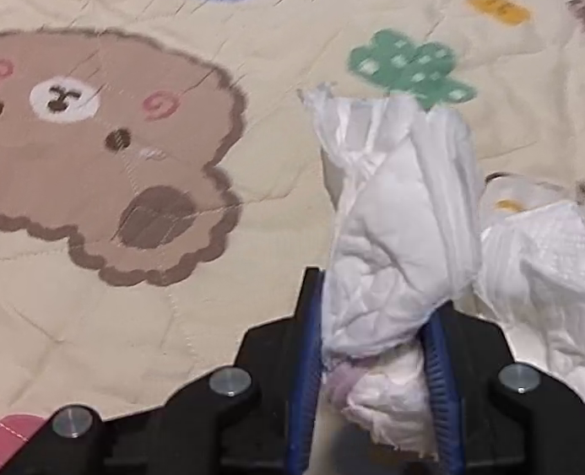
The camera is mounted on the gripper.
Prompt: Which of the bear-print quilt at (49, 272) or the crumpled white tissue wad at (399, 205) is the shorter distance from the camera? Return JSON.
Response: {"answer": "crumpled white tissue wad"}

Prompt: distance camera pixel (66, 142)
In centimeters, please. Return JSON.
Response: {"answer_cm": 27.3}

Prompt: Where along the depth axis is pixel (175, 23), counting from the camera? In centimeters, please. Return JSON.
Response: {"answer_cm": 34.7}

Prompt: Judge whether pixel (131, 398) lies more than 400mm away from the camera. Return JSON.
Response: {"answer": false}

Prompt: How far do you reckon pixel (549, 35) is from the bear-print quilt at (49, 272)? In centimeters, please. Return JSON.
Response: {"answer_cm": 45.9}

